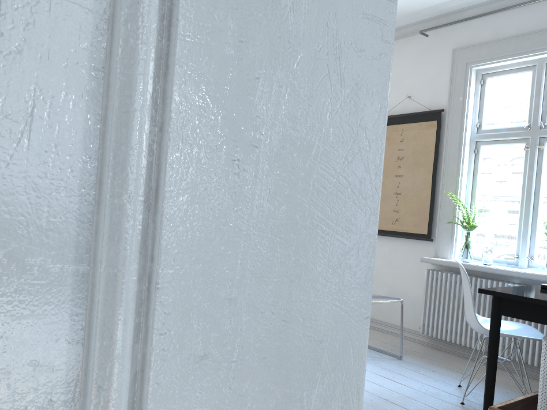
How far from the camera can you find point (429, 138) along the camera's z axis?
14.6 feet

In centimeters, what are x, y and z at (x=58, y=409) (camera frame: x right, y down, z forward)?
(-7, 7, 18)

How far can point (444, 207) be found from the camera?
4311mm

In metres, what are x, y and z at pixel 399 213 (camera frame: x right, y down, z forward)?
(1.15, 0.07, 4.66)

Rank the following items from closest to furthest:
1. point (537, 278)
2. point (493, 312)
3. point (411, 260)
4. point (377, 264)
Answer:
point (493, 312), point (537, 278), point (411, 260), point (377, 264)

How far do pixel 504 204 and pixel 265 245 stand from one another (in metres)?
4.25

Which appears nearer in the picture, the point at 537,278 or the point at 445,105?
the point at 537,278

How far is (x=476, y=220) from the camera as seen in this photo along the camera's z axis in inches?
166

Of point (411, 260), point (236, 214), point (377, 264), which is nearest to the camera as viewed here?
point (236, 214)

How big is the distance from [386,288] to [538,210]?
1514mm

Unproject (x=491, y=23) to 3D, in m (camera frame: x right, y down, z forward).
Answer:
(1.75, -1.46, 4.13)

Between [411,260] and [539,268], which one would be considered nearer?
[539,268]

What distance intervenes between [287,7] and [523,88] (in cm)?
433

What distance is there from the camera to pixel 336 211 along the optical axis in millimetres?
243

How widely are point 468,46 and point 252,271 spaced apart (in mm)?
4549

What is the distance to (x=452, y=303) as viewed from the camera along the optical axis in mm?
4044

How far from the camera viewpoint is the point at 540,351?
351 cm

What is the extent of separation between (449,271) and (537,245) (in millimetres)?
718

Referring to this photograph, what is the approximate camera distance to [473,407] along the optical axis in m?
2.89

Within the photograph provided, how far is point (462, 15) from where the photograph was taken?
14.0ft

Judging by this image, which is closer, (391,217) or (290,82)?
(290,82)

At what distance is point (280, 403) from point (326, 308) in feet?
0.16

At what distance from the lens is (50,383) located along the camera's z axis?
0.58ft
